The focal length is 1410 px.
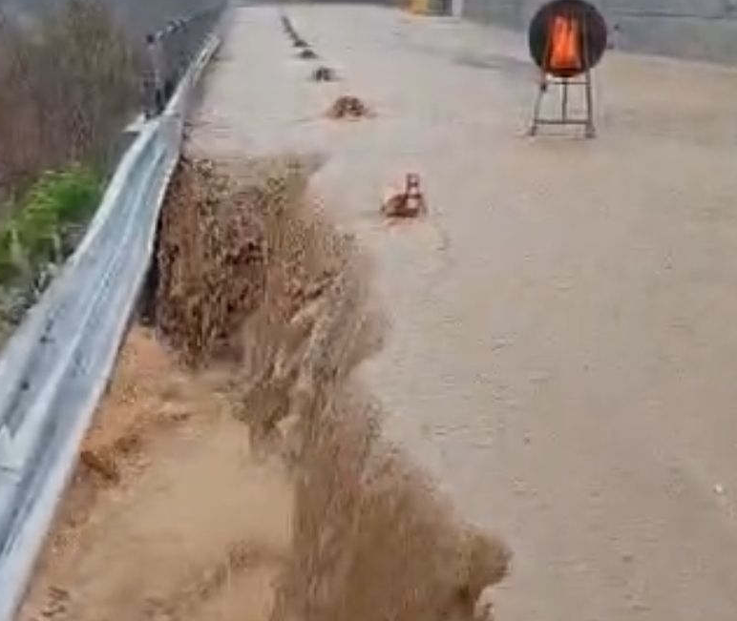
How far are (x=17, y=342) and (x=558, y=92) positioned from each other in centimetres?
1057

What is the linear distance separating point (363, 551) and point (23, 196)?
1168 centimetres

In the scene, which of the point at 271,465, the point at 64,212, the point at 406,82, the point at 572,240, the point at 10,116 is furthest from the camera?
the point at 10,116

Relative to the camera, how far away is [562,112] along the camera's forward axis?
13.2 m

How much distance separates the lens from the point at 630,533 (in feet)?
14.0

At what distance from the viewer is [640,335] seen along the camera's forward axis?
6032mm

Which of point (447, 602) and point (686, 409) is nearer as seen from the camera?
point (447, 602)

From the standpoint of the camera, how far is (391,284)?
7078mm

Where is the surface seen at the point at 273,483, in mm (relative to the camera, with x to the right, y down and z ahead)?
(-420, 765, 6212)

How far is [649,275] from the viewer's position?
277 inches

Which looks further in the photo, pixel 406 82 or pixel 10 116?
pixel 10 116

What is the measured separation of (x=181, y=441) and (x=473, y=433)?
92.6 inches

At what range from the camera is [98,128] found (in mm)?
19116

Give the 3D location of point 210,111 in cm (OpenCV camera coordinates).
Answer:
(-149, -188, 1327)

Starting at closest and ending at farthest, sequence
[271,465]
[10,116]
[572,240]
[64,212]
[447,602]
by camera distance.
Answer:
[447,602]
[271,465]
[572,240]
[64,212]
[10,116]

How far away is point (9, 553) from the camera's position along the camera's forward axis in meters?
4.28

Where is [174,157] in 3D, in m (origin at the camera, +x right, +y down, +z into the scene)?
(-1.40, -1.10, 10.13)

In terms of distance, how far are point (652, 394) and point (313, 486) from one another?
1335mm

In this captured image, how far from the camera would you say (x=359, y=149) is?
11.1 m

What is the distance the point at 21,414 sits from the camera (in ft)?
16.1

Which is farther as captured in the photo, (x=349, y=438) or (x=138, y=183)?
(x=138, y=183)

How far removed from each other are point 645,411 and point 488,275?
2.06m

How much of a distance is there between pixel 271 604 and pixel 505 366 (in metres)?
1.39
